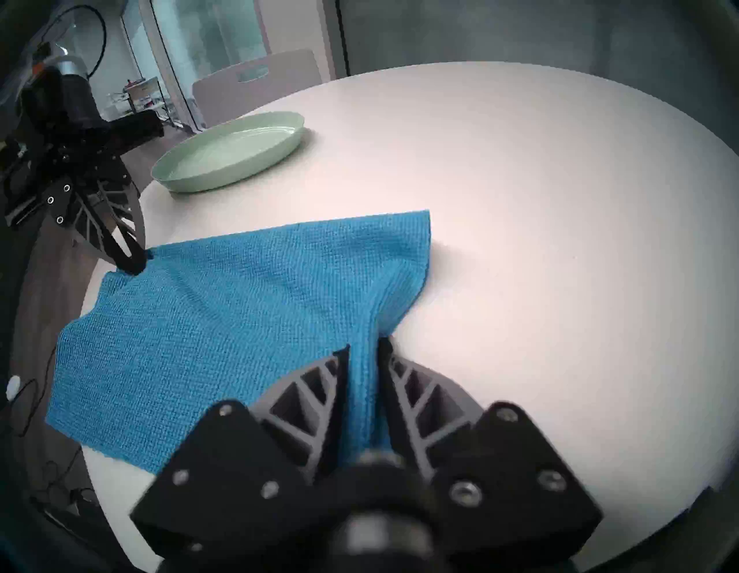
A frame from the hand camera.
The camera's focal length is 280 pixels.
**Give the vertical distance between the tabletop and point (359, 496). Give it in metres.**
Approx. 0.051 m

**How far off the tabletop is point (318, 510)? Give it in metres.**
Approx. 0.053 m

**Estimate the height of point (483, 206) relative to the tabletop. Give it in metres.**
Approx. 0.000 m

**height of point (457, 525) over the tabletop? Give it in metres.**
Approx. 0.052 m

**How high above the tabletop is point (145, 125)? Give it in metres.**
Approx. 0.080 m

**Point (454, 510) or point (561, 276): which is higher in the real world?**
Point (454, 510)

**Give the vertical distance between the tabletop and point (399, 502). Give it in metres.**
Approx. 0.050 m

